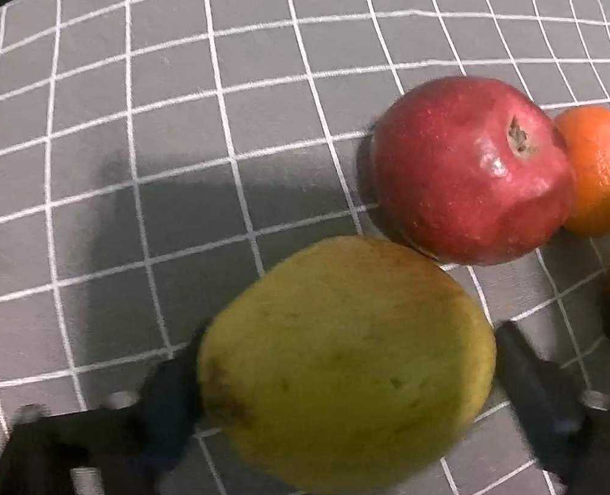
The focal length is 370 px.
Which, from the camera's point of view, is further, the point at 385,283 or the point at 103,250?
the point at 103,250

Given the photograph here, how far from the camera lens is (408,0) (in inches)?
6.38

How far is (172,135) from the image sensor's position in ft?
0.466

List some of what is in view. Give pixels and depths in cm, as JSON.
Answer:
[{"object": "grey checked tablecloth", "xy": [119, 116], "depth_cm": 13.9}, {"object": "large yellow-green fruit", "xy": [343, 298], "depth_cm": 7.8}]

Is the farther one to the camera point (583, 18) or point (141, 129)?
point (583, 18)

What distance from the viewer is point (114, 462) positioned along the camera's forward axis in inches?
2.28

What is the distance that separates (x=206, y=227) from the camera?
13.7 cm

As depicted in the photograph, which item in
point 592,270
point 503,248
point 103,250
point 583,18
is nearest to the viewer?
point 503,248

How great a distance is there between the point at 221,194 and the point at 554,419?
0.428 feet

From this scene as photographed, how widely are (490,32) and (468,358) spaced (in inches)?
7.51

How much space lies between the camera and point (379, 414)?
7.0 centimetres

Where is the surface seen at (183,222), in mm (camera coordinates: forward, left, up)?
(136, 46, 9)

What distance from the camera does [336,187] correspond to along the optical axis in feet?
0.484

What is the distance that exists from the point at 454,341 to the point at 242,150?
4.28 inches

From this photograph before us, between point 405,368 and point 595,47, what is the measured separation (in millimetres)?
274

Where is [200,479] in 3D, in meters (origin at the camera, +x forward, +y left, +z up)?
(0.113, 0.041, -0.085)

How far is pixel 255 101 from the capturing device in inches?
5.88

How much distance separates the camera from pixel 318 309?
78 mm
